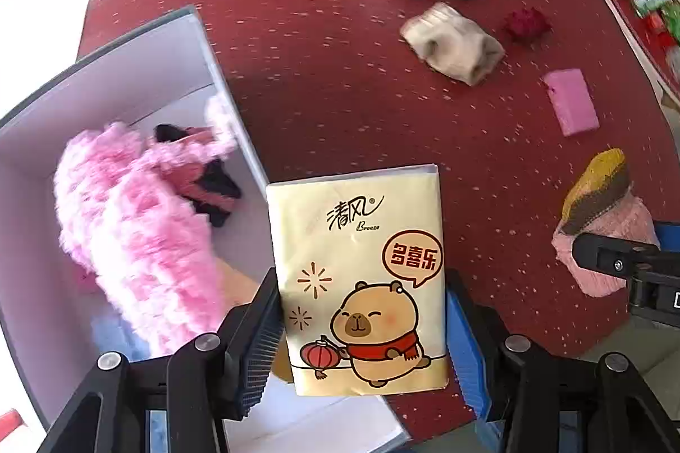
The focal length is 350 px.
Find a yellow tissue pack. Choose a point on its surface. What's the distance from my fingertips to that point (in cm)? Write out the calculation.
Where the fingertips would meet: at (362, 277), depth ~ 13.1 cm
Yellow tissue pack: at (356, 281), depth ~ 9.2 cm
Ahead = object depth - fingertip depth = 9.2 - 13.1 = -3.9 cm
Right of the fingertips ~ -0.2 cm
Down from the fingertips ~ -0.9 cm
Distance = sqrt(ahead**2 + right**2 + down**2) = sqrt((-3.9)**2 + (-0.2)**2 + (-0.9)**2) = 4.0 cm
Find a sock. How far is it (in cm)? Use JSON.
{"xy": [598, 219], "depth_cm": 14.6}
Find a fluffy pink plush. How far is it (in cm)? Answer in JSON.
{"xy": [135, 225], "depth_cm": 13.9}
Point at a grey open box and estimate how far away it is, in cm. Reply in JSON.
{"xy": [96, 62], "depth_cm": 15.1}
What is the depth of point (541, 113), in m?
0.300
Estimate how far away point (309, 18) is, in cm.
27.9
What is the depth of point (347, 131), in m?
0.259
